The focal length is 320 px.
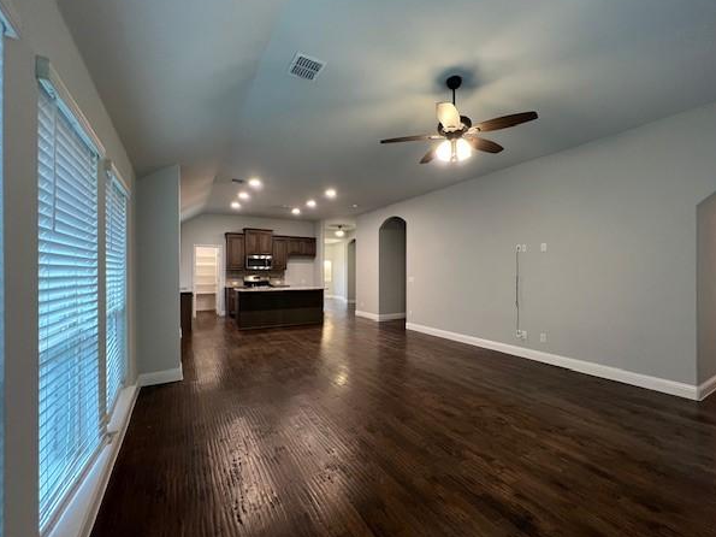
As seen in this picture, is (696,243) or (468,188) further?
(468,188)

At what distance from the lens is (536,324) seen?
456cm

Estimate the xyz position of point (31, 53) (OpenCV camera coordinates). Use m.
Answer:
(-1.18, -0.78, 1.21)

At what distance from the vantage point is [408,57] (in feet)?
7.70

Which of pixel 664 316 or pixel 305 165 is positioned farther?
pixel 305 165

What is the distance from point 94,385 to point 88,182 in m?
1.25

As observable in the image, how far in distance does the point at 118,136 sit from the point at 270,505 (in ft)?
10.1

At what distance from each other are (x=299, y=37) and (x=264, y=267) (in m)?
8.07

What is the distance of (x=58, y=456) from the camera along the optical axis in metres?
1.52

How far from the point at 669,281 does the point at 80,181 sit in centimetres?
512

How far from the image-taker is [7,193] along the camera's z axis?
3.35ft

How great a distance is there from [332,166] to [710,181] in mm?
4253

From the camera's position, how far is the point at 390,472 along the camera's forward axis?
210cm

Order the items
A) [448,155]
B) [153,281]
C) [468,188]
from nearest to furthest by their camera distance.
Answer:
[448,155], [153,281], [468,188]

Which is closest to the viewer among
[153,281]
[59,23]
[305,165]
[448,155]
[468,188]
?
[59,23]

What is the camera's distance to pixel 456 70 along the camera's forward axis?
2.48 metres

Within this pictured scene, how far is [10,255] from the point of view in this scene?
1041 mm

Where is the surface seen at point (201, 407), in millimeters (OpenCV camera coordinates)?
(-1517, 1353, 3168)

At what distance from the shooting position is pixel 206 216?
9321mm

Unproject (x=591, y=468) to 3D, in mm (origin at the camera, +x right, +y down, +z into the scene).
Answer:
(1576, 1350, 2111)

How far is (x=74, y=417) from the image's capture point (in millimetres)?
1730

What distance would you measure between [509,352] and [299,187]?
180 inches

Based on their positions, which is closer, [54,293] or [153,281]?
[54,293]
